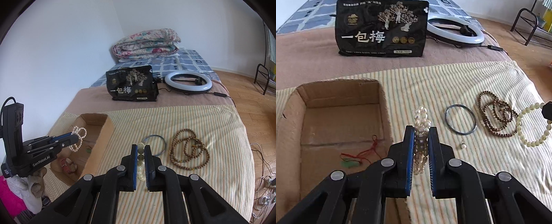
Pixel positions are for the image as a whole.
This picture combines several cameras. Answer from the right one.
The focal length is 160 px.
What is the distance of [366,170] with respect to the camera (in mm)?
77

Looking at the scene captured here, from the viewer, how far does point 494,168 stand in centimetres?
26.6

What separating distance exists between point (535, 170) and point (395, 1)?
50.4 cm

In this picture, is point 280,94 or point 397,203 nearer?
point 397,203

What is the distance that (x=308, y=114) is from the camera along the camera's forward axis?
0.266m

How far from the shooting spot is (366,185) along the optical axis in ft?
0.221

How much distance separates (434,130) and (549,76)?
1.681m

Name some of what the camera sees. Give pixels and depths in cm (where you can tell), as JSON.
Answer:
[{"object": "white pearl bracelet", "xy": [420, 134]}, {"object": "open cardboard box", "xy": [345, 97], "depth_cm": 28.0}, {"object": "single small pearl earring", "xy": [463, 146], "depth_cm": 28.2}, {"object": "green pendant", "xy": [358, 156], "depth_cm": 24.5}]

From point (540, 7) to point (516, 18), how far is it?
50.3cm

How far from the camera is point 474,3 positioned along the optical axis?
1.469 m

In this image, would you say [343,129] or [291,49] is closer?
[343,129]

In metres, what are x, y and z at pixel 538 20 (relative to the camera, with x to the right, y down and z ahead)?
(1.498, -1.039, 1.270)

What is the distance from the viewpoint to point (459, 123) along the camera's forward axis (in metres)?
0.314

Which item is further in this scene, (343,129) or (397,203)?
(343,129)

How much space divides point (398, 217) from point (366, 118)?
0.178m

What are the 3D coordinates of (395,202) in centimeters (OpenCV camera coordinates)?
(-2.7, 13.5, 21.2)

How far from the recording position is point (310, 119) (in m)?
0.263

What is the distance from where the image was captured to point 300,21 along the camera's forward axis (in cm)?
51.6
